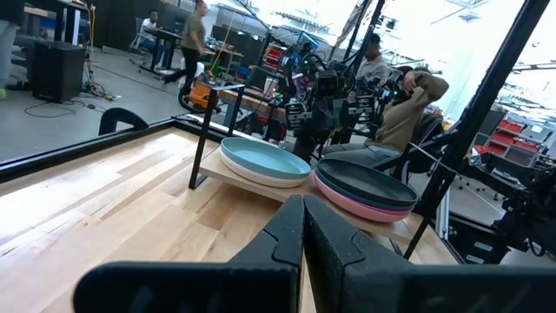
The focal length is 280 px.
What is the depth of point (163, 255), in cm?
33.9
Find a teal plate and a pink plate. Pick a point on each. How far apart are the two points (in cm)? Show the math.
Teal plate: pixel (267, 153), depth: about 63.5 cm
Pink plate: pixel (371, 213), depth: about 46.3 cm
Difference in the image plane: about 20.7 cm
Depth difference = 63.5 - 46.3 = 17.2 cm
Distance = sqrt(difference in the image plane^2 + depth difference^2) = sqrt(20.7^2 + 17.2^2) = 26.9 cm
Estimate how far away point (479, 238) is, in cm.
76.0
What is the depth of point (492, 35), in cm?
389.9
